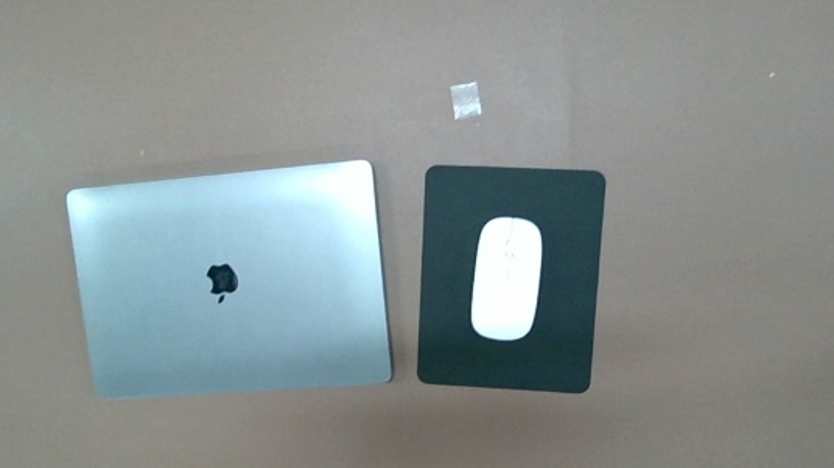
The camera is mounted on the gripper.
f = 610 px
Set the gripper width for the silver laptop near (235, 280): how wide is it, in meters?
Roughly 0.209 m.

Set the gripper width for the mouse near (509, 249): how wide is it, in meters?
Roughly 0.058 m.

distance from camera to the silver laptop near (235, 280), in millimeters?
I'd estimate 572 mm.

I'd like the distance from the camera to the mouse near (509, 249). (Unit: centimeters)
It's 55.2 cm away.

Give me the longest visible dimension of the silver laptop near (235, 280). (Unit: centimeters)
29.9 cm end to end.

